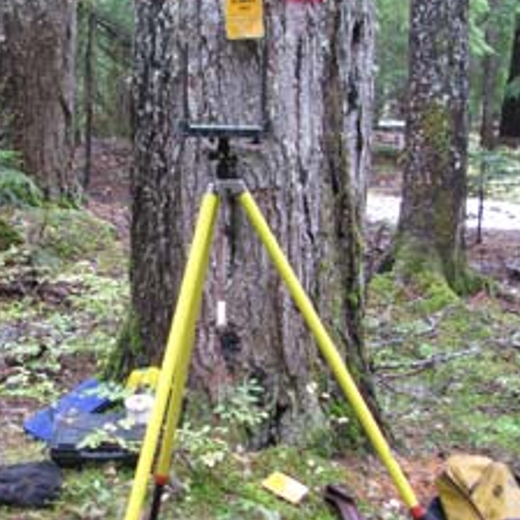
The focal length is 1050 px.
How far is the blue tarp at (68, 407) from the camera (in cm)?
406.4
